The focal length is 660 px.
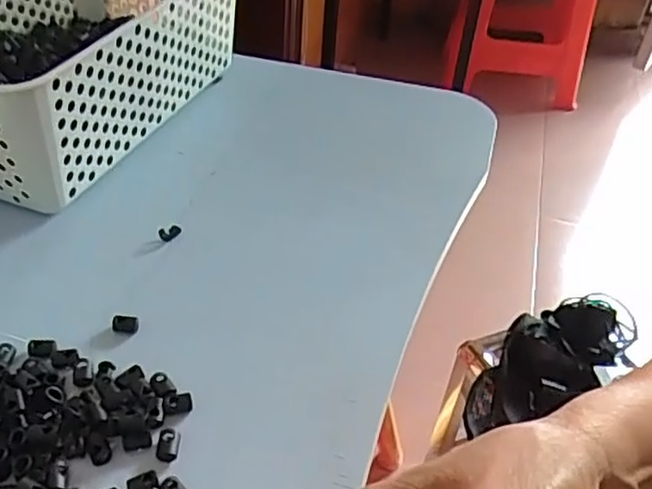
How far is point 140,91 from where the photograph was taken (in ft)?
1.622

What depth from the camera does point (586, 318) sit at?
2.876ft

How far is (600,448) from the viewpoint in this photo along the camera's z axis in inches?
9.46

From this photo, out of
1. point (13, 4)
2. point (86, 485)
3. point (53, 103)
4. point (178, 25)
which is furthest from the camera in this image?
point (13, 4)

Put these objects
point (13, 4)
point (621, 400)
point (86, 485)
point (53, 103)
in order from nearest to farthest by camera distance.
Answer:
point (621, 400) < point (86, 485) < point (53, 103) < point (13, 4)

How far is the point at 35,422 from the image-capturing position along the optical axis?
32.4 centimetres

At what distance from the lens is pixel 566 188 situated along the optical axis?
184.4 cm

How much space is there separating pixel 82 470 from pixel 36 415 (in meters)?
0.038

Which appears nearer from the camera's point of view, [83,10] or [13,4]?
[13,4]

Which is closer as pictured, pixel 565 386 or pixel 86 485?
pixel 86 485

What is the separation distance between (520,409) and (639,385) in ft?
1.769

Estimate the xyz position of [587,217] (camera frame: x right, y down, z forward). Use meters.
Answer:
(0.724, -0.076, 1.897)

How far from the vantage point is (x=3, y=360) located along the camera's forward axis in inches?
14.29

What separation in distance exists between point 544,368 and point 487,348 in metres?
0.097

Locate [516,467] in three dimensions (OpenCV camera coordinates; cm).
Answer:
(6.1, 7.2, 21.8)

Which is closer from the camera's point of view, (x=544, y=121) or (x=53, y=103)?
(x=53, y=103)

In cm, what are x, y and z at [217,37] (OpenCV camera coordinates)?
(-9.6, -18.3, 57.2)

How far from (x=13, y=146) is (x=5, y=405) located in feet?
0.577

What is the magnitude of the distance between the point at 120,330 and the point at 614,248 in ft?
5.760

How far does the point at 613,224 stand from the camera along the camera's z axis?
188.2 centimetres

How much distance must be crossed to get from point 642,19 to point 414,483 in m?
2.105

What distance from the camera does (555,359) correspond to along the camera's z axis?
2.691 feet

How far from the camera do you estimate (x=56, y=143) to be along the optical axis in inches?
16.64
